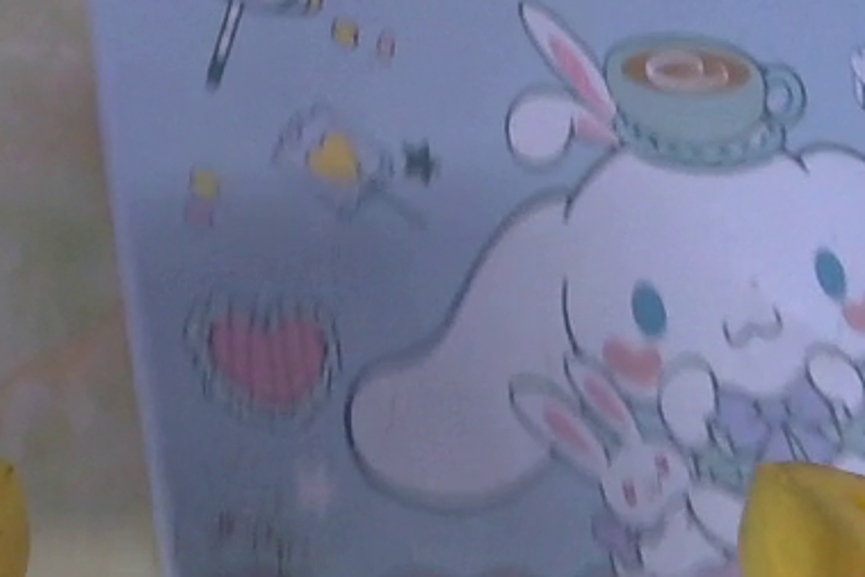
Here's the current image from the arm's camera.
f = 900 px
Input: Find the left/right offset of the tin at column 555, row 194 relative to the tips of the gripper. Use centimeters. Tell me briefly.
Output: Approximately 2.5 cm right.
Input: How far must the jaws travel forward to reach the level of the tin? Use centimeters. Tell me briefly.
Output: Something like 4.6 cm.
